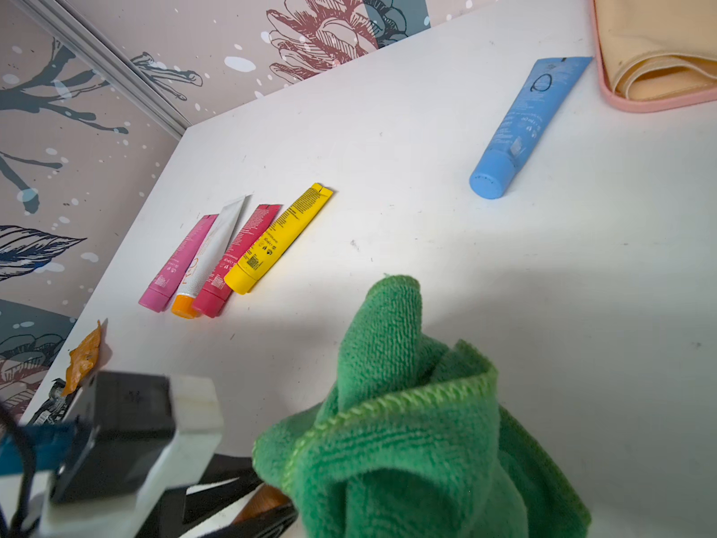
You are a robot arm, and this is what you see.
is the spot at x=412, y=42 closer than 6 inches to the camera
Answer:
no
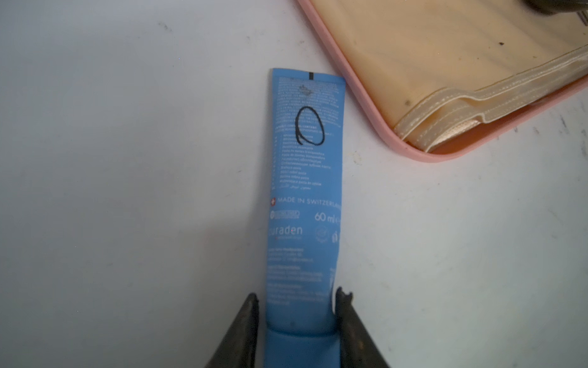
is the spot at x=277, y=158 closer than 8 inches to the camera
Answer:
yes
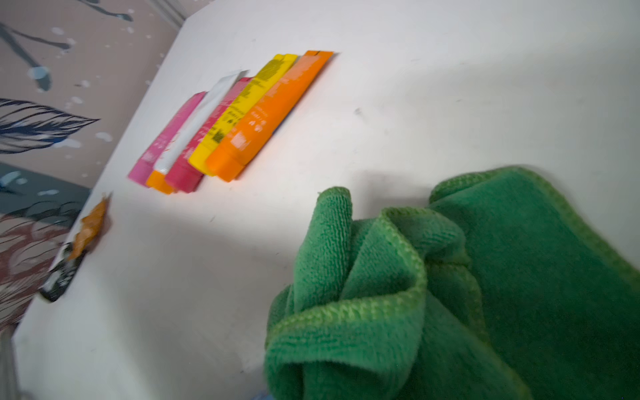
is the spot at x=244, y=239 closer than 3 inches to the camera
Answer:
no
